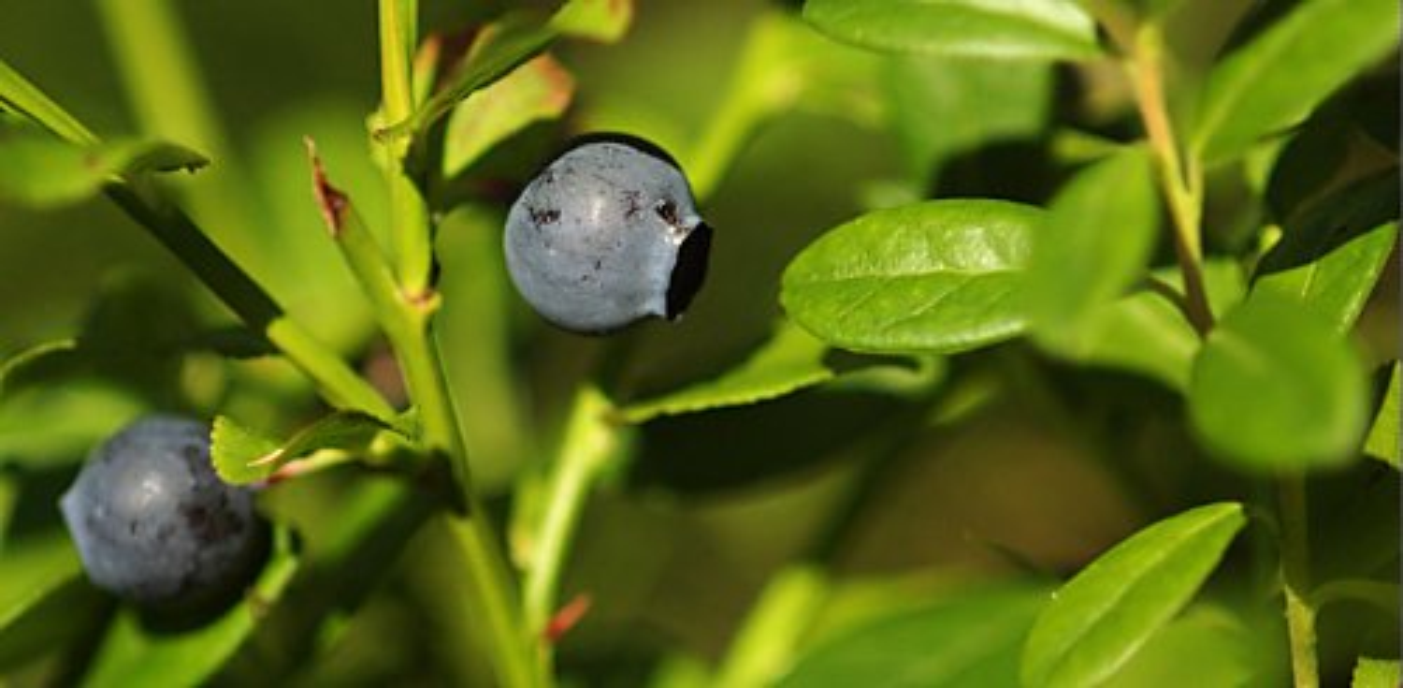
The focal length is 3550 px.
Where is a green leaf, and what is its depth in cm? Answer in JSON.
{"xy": [916, 279], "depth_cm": 12.9}
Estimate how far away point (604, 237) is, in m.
0.13
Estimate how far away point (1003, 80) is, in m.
0.16
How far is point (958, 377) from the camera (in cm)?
16.8
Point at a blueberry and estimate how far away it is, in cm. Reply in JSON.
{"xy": [164, 518], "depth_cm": 14.7}
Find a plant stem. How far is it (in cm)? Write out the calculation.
Location: (1174, 172)
Edge pixels: (1143, 29), (1207, 329)
Span in the image = √((1207 − 1143)² + (329 − 29)²) = 307 px
Actual span ≈ 1.1 cm
Distance = focal length × actual span ÷ span in the image = 3550 × 1.1 ÷ 307 = 12.7 cm
